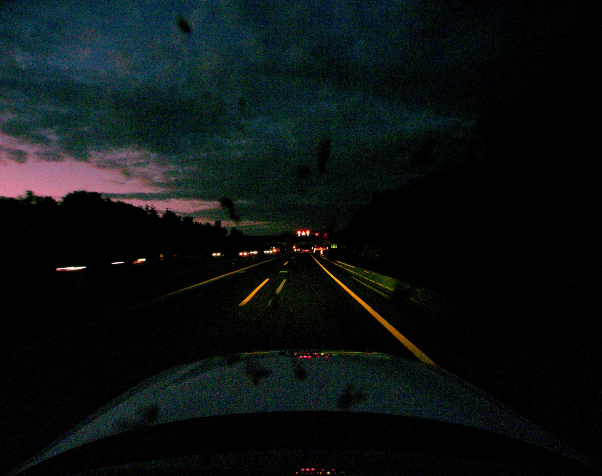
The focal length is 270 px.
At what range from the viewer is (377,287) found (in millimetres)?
10117

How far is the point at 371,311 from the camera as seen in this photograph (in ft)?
20.9

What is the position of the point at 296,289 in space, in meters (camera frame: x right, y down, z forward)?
(-0.18, 1.89, 9.94)

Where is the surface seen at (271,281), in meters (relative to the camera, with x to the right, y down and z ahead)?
(-1.42, 2.04, 12.76)

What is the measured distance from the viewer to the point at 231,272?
59.8 ft

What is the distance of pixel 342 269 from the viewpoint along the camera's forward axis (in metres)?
18.6

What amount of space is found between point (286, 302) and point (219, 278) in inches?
311

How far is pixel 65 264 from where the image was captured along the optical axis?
3624 centimetres

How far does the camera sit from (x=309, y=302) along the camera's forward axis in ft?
24.7

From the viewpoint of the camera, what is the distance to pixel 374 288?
9.99 meters

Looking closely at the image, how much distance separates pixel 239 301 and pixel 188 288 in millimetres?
3969

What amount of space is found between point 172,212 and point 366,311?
80909 mm

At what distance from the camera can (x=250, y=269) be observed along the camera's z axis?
778 inches

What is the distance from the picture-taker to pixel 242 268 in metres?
21.6

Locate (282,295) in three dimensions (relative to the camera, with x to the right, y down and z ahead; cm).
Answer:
(-60, 187, 879)
